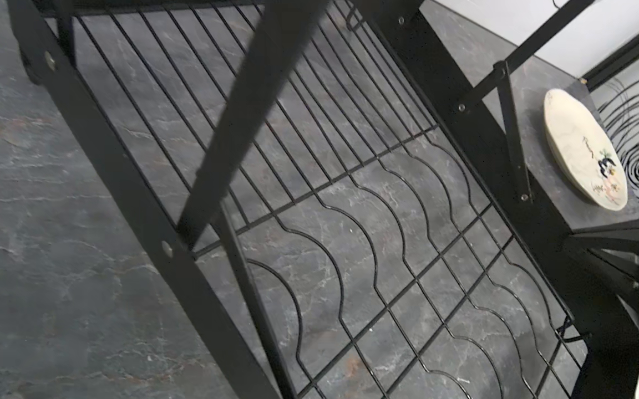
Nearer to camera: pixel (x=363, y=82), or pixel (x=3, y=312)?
pixel (x=3, y=312)

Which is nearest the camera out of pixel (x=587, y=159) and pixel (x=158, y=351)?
pixel (x=158, y=351)

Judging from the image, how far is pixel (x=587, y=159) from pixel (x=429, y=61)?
35.9 cm

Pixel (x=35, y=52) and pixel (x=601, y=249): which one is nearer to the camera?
pixel (x=35, y=52)

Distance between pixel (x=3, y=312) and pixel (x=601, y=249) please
38.8 cm

